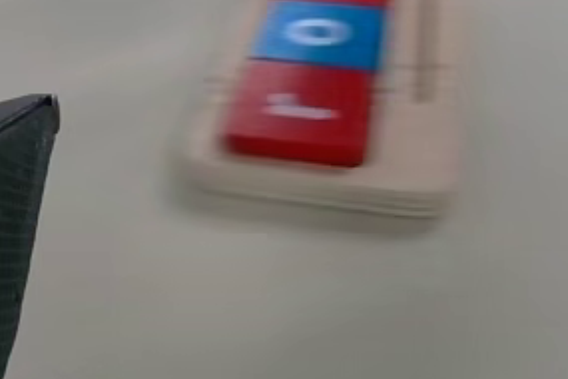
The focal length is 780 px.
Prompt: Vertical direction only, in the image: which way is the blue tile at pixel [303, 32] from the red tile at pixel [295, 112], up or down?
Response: up

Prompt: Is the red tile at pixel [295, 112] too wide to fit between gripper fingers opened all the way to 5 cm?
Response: No.

